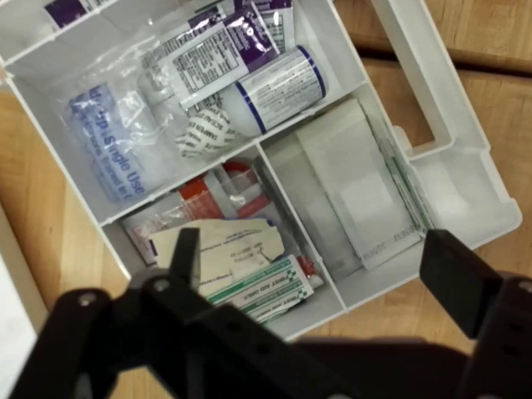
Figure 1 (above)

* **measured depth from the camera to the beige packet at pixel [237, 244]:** 8.8 in
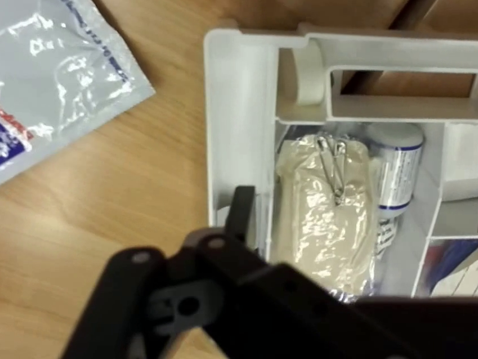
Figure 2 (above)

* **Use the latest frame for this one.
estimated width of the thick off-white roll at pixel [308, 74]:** 0.6 in
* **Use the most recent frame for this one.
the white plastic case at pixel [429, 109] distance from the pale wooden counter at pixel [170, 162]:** 6.1 in
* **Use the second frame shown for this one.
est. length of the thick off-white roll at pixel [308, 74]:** 1.2 in
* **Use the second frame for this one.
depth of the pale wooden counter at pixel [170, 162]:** 9.9 in
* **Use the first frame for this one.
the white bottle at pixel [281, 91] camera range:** 8.3 in
